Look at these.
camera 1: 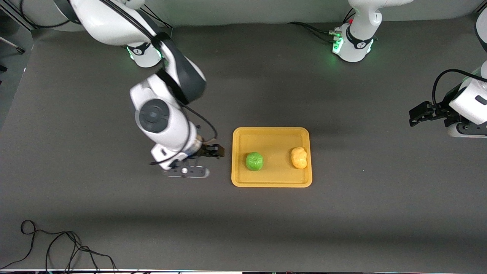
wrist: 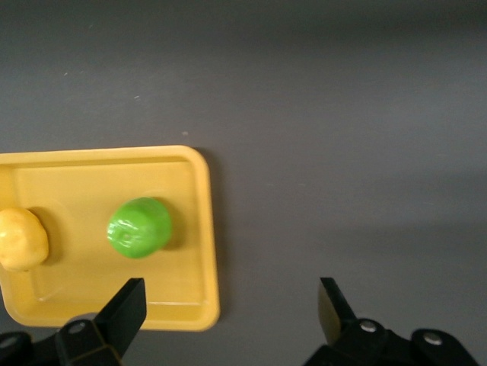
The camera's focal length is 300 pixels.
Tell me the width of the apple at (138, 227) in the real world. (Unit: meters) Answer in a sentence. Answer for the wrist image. For the apple at (138, 227), the width is 0.080 metres.
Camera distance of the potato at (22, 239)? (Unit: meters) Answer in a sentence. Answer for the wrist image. The potato at (22, 239) lies at roughly 0.388 metres from the camera.
